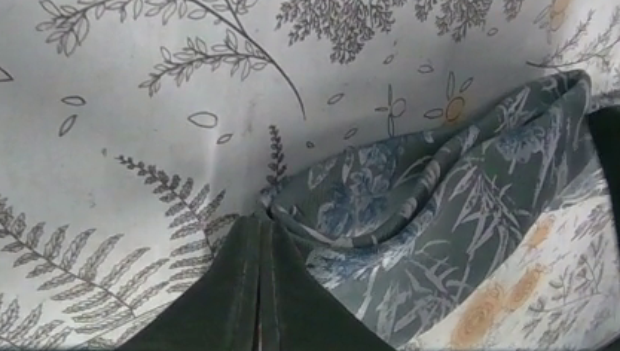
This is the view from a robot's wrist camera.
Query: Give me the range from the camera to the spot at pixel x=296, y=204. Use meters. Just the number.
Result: 0.178
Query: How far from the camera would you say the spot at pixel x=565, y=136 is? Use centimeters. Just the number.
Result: 22.4
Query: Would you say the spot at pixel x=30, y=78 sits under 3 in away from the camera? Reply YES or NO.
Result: NO
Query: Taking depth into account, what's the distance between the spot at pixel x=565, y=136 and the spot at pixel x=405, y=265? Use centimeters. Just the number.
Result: 7.9
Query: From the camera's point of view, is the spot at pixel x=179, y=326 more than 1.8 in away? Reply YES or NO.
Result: YES
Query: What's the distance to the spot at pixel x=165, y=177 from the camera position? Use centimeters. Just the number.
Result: 15.3
